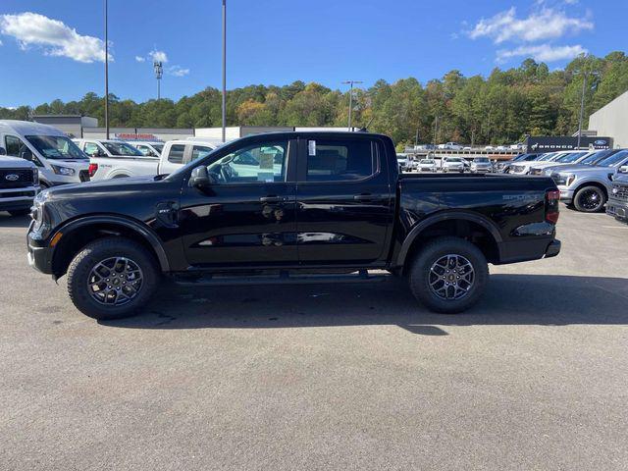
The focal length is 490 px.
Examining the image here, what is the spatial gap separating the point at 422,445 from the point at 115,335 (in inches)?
120

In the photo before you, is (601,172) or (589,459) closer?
(589,459)

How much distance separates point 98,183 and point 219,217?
4.41 ft

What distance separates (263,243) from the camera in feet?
16.2

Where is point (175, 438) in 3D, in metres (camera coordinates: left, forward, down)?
(0.84, 2.95, 1.23)

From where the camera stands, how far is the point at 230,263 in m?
4.97

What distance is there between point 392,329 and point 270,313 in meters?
1.32

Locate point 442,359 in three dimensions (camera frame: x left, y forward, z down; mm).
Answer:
(-1081, 4102, 1048)

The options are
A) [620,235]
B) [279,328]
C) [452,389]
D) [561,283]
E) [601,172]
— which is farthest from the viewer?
[601,172]

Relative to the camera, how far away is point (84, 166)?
43.9ft

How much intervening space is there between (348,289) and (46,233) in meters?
3.44

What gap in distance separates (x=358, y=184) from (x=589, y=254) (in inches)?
221

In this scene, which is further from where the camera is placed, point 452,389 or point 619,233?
point 619,233

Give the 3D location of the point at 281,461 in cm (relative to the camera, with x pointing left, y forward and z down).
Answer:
(19, 274, 128)

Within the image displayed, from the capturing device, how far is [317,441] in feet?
9.63

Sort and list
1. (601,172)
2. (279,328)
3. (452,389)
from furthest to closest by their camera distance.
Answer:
(601,172)
(279,328)
(452,389)

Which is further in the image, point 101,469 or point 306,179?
point 306,179

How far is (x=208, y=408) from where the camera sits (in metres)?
3.29

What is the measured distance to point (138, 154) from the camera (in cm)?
1809

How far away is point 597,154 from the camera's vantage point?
57.9 feet

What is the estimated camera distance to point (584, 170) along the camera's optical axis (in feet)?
45.8

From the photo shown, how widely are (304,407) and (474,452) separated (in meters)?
1.11

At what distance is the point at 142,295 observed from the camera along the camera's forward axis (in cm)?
492
